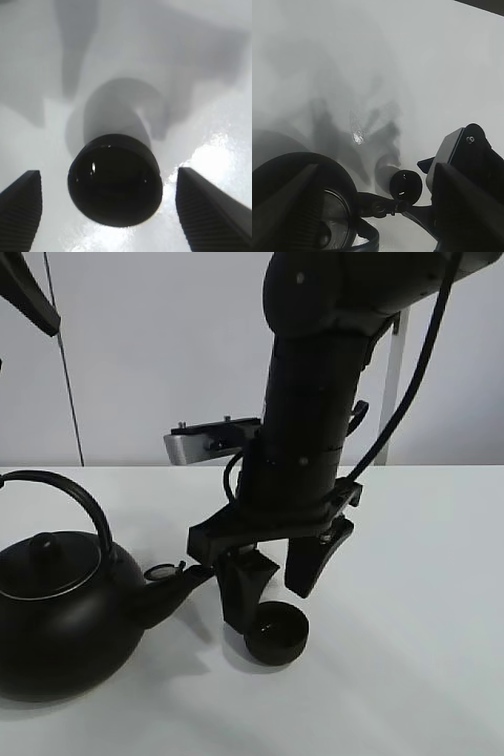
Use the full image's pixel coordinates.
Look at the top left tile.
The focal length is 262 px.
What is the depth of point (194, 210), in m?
0.099
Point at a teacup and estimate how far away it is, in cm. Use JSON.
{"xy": [115, 186], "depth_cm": 17.3}
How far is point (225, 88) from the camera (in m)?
0.154
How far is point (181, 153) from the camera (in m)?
0.171
